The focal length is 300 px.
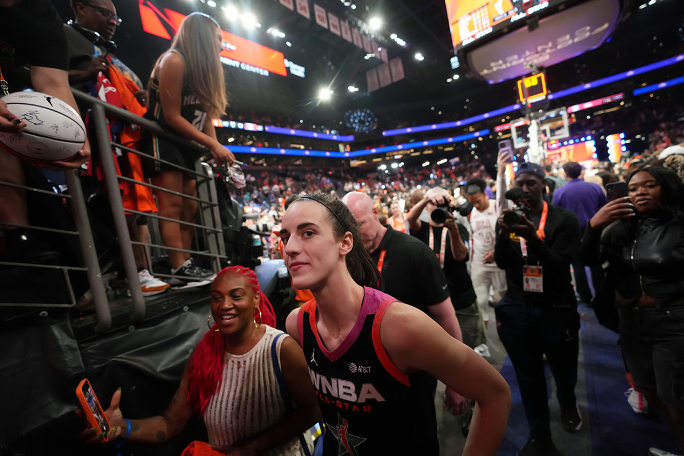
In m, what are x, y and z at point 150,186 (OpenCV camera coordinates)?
(-1.21, -0.26, 1.91)

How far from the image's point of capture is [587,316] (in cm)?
473

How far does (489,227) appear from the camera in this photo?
4.16 meters

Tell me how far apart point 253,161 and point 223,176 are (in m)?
26.0

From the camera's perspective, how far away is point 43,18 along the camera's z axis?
1.49 metres

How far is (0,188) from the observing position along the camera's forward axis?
1.46 m

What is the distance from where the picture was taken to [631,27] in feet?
76.2

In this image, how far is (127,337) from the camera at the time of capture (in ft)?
5.63

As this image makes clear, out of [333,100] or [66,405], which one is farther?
[333,100]

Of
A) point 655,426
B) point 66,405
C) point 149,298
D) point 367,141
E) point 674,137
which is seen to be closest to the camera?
point 66,405

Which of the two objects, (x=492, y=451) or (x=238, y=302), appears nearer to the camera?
(x=492, y=451)

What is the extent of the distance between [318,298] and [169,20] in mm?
13555

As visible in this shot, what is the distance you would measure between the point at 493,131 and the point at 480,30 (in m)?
29.9

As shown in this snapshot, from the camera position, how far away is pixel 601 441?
2.43 meters

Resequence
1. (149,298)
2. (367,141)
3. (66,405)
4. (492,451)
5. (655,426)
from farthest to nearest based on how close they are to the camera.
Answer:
1. (367,141)
2. (655,426)
3. (149,298)
4. (66,405)
5. (492,451)

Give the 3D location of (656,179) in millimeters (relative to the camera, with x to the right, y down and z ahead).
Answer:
(2164, -332, 2080)

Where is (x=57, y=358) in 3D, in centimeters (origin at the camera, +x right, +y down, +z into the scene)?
(-130, 60, 138)

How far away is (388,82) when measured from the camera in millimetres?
18875

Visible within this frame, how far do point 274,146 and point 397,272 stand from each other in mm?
27679

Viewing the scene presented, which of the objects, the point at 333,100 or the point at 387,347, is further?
the point at 333,100

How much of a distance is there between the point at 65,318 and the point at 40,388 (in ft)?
1.02

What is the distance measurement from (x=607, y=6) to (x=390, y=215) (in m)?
6.88

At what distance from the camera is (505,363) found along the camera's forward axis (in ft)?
12.3
